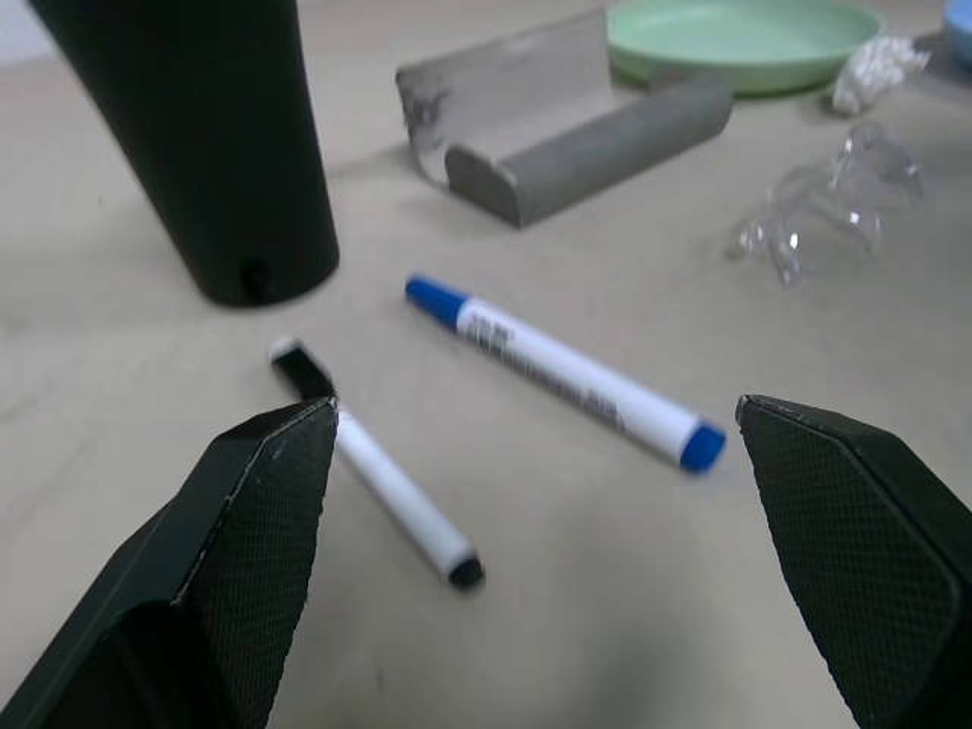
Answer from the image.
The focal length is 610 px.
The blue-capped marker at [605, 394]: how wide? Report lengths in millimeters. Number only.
14
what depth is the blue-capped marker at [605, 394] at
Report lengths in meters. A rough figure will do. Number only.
0.17
